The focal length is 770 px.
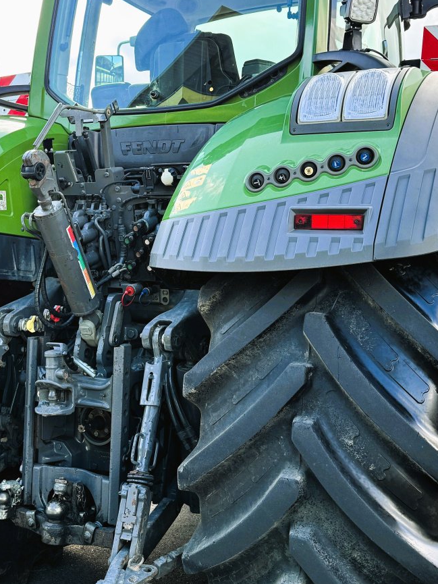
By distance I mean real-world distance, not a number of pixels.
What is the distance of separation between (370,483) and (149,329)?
2.52 ft

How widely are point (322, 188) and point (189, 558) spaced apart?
99cm

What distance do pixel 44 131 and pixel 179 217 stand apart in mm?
517

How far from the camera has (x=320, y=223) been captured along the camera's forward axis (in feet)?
6.12

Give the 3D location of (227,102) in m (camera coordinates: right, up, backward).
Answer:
(0.03, 0.68, -2.78)

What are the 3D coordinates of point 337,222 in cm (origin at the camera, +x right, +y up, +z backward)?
(28, 17, -185)

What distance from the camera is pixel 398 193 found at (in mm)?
1834

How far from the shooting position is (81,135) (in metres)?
2.74

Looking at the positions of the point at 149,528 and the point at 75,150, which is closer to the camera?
the point at 149,528

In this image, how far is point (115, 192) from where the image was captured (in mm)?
2699

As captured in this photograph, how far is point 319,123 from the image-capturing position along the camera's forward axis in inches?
79.2

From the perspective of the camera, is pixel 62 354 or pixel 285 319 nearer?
pixel 285 319

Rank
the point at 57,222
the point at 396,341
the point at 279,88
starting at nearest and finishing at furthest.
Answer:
the point at 396,341 → the point at 57,222 → the point at 279,88

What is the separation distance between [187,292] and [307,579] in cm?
98

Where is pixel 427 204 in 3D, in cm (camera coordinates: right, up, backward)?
(48, 20, -181)

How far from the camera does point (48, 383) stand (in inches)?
94.9

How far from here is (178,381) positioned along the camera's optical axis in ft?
7.93

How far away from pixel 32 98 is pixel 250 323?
5.85 feet

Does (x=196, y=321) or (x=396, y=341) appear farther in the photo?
(x=196, y=321)

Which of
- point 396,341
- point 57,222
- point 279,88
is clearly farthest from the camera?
point 279,88

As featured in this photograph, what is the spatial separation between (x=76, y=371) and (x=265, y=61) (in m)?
1.29

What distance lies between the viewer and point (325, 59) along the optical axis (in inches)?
102

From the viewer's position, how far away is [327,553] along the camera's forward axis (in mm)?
1823
